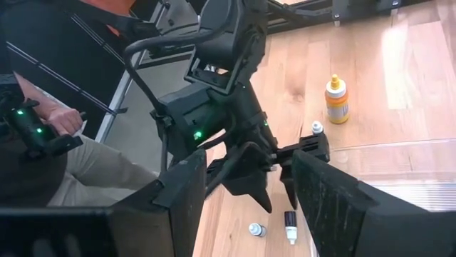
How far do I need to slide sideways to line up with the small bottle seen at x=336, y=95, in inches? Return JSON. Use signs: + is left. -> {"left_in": -6.2}
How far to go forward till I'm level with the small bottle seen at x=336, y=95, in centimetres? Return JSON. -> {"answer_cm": 25.2}
